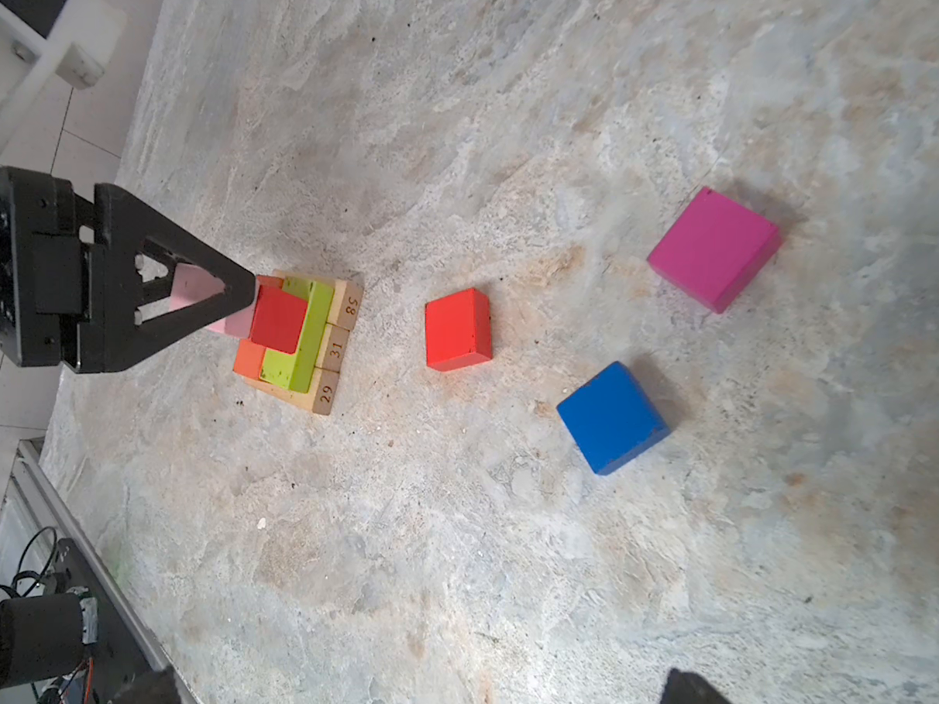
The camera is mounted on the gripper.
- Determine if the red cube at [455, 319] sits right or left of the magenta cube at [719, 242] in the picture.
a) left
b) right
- a)
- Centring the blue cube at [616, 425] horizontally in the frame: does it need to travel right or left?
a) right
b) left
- b)
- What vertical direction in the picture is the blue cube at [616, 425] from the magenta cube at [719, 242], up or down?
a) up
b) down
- b)
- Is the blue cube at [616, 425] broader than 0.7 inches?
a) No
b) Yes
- b)
